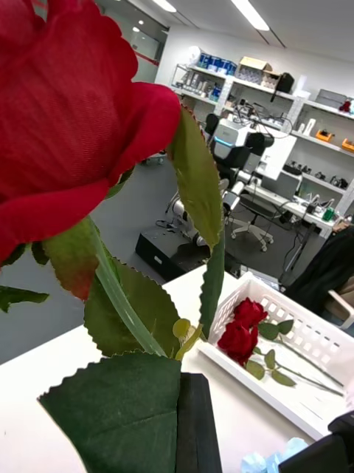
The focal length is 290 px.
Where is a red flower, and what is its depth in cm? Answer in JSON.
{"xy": [237, 342], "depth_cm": 62.2}
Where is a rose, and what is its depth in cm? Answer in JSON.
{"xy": [247, 312], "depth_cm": 67.4}
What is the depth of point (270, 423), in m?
0.552
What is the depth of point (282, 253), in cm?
375.1
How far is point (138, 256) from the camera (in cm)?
246.7
